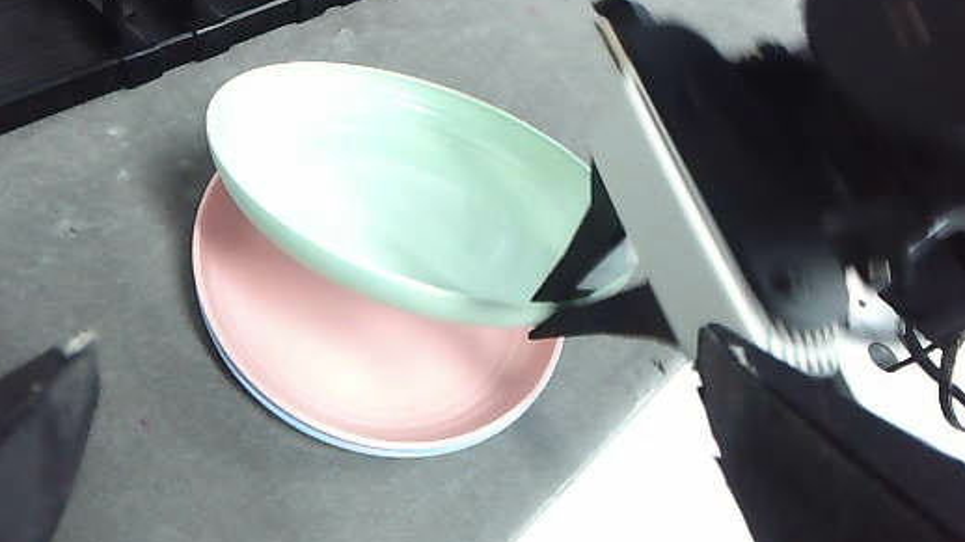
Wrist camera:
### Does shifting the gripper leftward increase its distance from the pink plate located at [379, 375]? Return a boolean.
False

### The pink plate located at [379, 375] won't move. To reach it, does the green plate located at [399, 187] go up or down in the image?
down

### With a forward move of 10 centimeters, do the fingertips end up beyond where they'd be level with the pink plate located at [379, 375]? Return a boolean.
False

